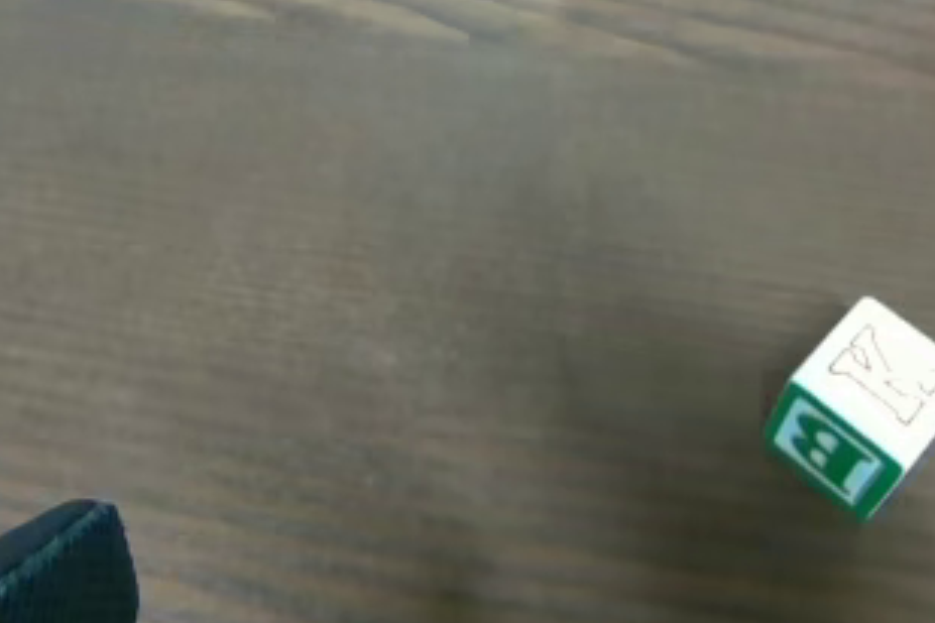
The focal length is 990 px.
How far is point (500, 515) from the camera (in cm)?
21.4
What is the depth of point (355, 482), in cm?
21.6
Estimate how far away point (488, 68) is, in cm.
30.0
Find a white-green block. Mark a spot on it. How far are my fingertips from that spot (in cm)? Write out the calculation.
Where the fingertips would meet: pixel (562, 557), depth ≈ 9.5 cm
White-green block: pixel (879, 388), depth ≈ 20.6 cm
Ahead = object depth − fingertip depth = 20.6 − 9.5 = 11.1 cm
Right of the fingertips ≈ 6.5 cm
Down from the fingertips ≈ 0.4 cm
Straight-line distance = √(ahead² + right² + down²) = √(11.1² + 6.5² + 0.4²) = 12.9 cm
